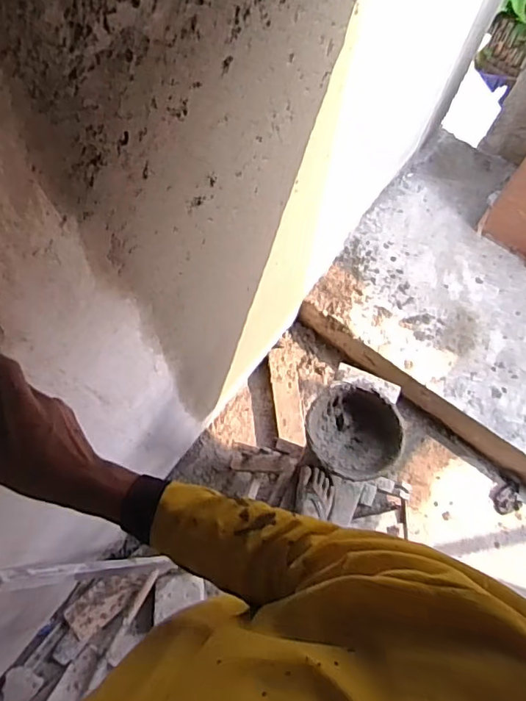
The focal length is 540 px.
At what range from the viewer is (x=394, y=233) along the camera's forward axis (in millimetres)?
2403

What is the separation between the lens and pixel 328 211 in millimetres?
2211

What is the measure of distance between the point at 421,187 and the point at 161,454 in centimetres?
167.2

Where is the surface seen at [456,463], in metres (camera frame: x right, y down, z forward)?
(0.862, 0.502, 2.385)

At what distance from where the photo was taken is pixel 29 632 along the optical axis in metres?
2.025

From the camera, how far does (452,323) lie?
89.38 inches

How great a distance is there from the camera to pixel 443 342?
226.2 cm

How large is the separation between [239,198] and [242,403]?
4.773ft

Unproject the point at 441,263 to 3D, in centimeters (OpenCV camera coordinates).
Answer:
(78.3, -38.1, 234.6)

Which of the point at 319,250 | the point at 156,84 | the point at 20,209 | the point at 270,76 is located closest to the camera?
the point at 20,209

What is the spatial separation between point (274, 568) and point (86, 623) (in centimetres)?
203.0

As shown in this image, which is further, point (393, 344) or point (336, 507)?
point (393, 344)

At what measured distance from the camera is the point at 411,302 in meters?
2.313

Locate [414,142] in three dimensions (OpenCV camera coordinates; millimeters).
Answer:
(632, -867, 2231)

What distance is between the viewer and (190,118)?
2.516 feet

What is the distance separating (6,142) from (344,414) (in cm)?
105.4

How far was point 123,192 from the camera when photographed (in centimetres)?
73.9

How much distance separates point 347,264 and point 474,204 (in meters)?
0.649

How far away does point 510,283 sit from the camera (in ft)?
7.627

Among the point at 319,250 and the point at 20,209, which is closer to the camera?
the point at 20,209

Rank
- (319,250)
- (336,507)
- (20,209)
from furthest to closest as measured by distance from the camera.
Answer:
(319,250)
(336,507)
(20,209)

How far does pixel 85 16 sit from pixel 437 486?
7.503 ft
